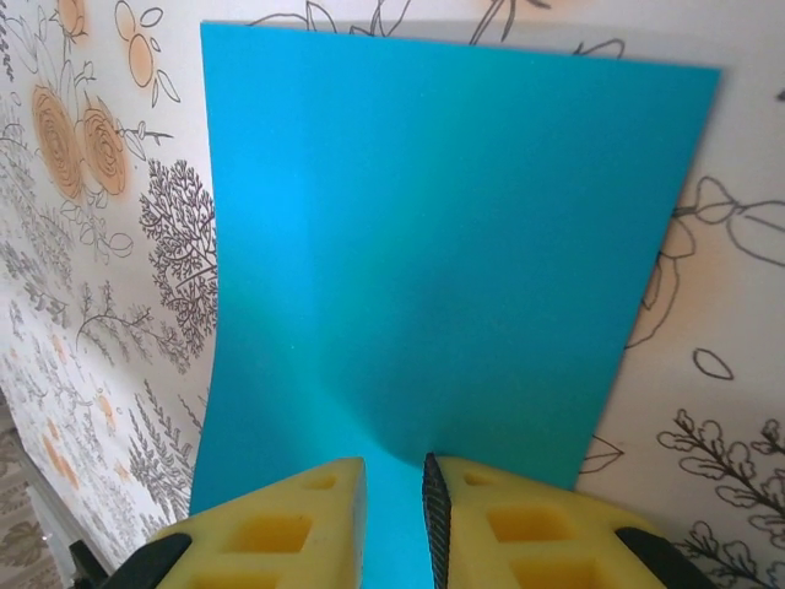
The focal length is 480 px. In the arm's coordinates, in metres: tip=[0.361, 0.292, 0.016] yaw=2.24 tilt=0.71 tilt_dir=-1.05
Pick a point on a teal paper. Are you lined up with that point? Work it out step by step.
Teal paper: pixel (443, 214)
Going straight down, the gripper lands at: (413, 466)
Error right in the image: about 0.007 m
Error up in the image: about 0.052 m
Image right, in the arm's axes = (cos(yaw), sin(yaw)) = (cos(2.24), sin(2.24)) = (-0.620, 0.784)
Image up, in the arm's axes = (-sin(yaw), cos(yaw)) = (-0.784, -0.620)
Move = error right * image right + error up * image up = 0.007 * (-0.620, 0.784) + 0.052 * (-0.784, -0.620) = (-0.045, -0.027) m
Target = tip + move = (0.361, 0.292) + (-0.045, -0.027) = (0.316, 0.265) m
Length of the move = sqrt((-0.045)^2 + (-0.027)^2) = 0.052 m
Lined up (within 0.02 m)? 0.052 >= 0.02, so no
